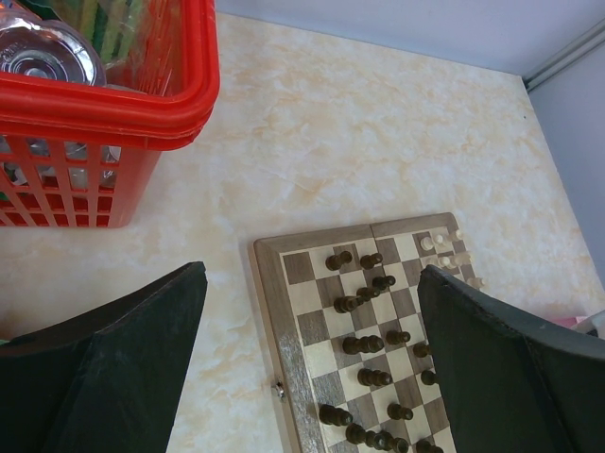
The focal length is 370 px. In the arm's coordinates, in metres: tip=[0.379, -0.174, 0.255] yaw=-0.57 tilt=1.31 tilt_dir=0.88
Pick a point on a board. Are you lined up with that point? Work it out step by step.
Board: pixel (299, 290)
Spot straight below the gripper: (205, 337)
Error right in the image ≈ 0.083 m
Error up in the image ≈ 0.048 m
Image right, in the arm's axes = (cos(yaw), sin(yaw)) = (cos(-0.57), sin(-0.57)) = (0.842, -0.540)
Image up, in the arm's axes = (-sin(yaw), cos(yaw)) = (0.540, 0.842)
Move = error right * image right + error up * image up = 0.083 * (0.842, -0.540) + 0.048 * (0.540, 0.842) = (0.096, -0.004) m
Target = tip + move = (0.379, -0.174) + (0.096, -0.004) = (0.475, -0.178) m
Length of the move = sqrt(0.096^2 + (-0.004)^2) = 0.096 m
Lined up (within 0.02 m)? 0.096 >= 0.02, so no
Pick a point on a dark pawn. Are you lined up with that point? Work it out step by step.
Dark pawn: pixel (372, 343)
Spot straight below the gripper: (205, 337)
Error right in the image ≈ 0.137 m
Error up in the image ≈ -0.006 m
Image right, in the arm's axes = (cos(yaw), sin(yaw)) = (cos(-0.57), sin(-0.57)) = (0.842, -0.540)
Image up, in the arm's axes = (-sin(yaw), cos(yaw)) = (0.540, 0.842)
Move = error right * image right + error up * image up = 0.137 * (0.842, -0.540) + (-0.006) * (0.540, 0.842) = (0.112, -0.079) m
Target = tip + move = (0.379, -0.174) + (0.112, -0.079) = (0.491, -0.253) m
Length of the move = sqrt(0.112^2 + (-0.079)^2) = 0.137 m
Lined up (within 0.02 m)? 0.137 >= 0.02, so no
